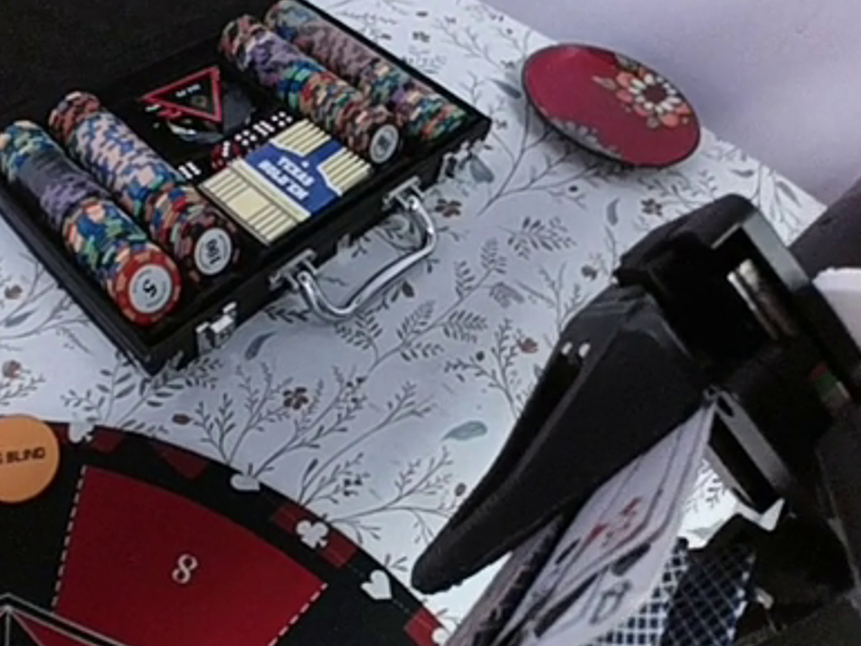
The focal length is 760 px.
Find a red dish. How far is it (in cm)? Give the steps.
Position in the image: (607, 106)
Edge pixels: (523, 62), (696, 148)
Apparent size = sqrt((696 - 523)^2 + (148 - 62)^2) = 193 px
Physical size ≈ 16.0 cm
Distance = focal length * physical size / apparent size = 760 * 16.0 / 193 = 63.0 cm
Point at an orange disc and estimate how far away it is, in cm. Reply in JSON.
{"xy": [14, 459], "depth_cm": 32.9}
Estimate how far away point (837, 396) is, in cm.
13.6
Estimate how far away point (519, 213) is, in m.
0.526
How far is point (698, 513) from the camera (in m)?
0.411
